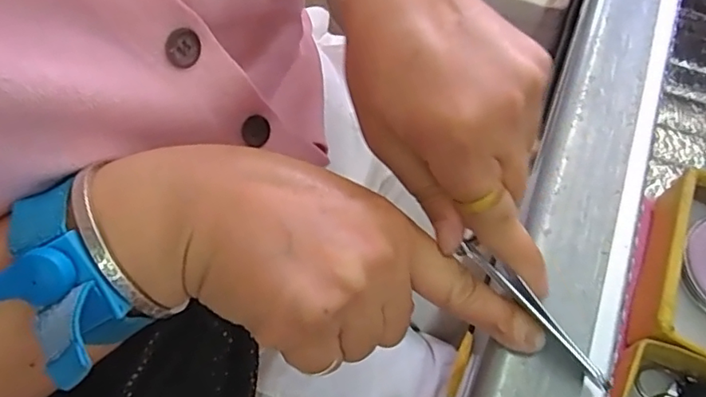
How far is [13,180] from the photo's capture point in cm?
18.5

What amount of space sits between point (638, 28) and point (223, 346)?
11.35 inches

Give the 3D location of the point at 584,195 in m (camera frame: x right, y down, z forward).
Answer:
(0.105, -0.001, 0.247)

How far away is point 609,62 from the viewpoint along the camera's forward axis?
0.942 feet

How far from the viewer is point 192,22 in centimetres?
21.6

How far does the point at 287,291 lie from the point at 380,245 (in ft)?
0.12

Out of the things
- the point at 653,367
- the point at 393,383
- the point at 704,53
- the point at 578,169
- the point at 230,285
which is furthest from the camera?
the point at 704,53

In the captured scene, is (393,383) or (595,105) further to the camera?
(393,383)

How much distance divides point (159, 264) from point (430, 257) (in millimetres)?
93

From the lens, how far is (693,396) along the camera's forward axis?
0.28 metres

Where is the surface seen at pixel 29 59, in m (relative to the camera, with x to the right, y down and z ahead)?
(-0.093, -0.040, 0.169)

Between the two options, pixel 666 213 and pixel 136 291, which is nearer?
pixel 136 291

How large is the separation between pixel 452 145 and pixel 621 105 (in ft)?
0.45

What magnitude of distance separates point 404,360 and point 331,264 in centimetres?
22.8

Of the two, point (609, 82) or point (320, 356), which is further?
point (609, 82)

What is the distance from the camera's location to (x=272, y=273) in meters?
0.17

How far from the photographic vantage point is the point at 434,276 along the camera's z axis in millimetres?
207

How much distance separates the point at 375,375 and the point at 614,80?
0.23m

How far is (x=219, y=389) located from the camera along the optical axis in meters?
0.31

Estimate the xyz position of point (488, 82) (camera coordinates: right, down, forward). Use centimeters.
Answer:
(4.7, -4.0, 19.0)

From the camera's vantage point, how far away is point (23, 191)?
19.0cm

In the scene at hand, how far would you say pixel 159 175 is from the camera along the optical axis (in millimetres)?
183

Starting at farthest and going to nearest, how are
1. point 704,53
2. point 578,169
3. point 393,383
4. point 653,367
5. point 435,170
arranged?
point 704,53 → point 393,383 → point 653,367 → point 578,169 → point 435,170
